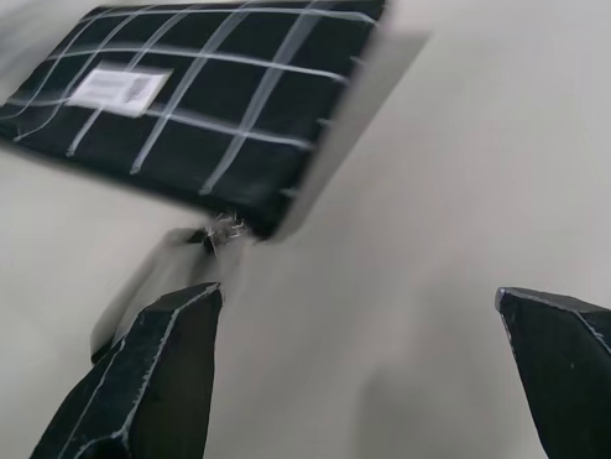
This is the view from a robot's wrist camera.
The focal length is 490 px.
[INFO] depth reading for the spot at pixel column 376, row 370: 14 centimetres
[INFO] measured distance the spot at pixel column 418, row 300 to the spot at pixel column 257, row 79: 12 centimetres
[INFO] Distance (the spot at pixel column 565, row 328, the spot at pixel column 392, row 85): 17 centimetres
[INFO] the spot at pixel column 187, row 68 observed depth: 24 centimetres
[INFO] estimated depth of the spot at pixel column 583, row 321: 7 centimetres
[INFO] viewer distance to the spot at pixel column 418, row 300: 16 centimetres
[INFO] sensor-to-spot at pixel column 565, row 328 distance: 7 centimetres
